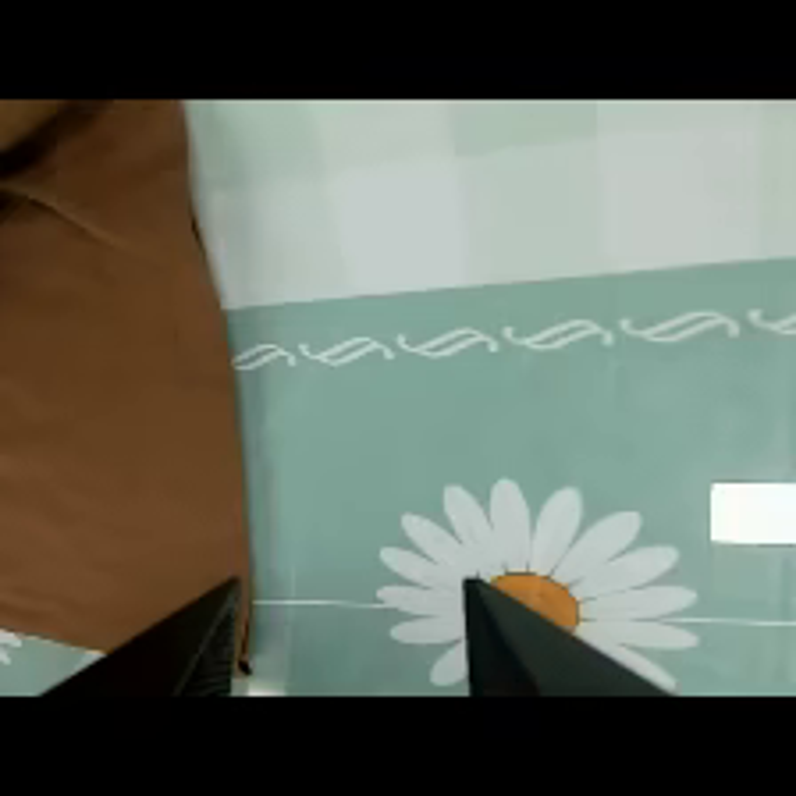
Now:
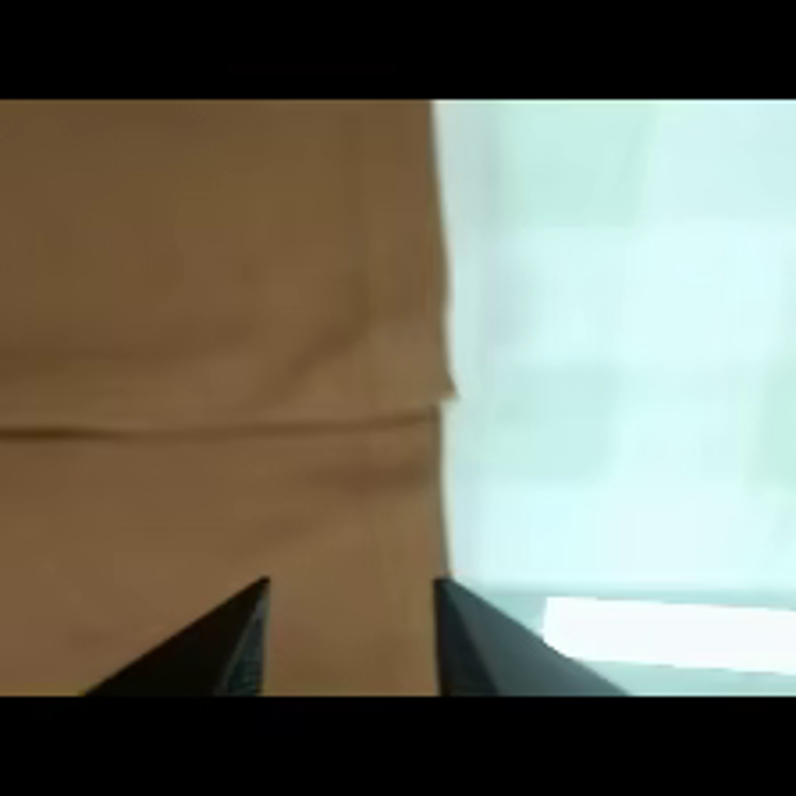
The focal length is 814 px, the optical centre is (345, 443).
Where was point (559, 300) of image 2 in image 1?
out of view
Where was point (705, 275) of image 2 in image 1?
out of view
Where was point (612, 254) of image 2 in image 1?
out of view
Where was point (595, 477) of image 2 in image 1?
[601, 138]
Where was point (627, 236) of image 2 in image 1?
out of view
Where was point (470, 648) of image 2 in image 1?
on the gripper
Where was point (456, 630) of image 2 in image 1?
on the gripper
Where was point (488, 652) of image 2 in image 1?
on the gripper
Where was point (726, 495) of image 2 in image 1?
out of view
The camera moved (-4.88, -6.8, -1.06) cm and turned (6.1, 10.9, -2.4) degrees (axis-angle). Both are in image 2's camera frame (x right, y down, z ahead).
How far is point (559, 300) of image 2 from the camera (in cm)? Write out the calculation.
In image 1: out of view, so can't triangulate
Estimated depth ~ 22.9 cm
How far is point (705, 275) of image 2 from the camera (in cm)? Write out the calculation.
In image 1: out of view, so can't triangulate
Estimated depth ~ 22.0 cm
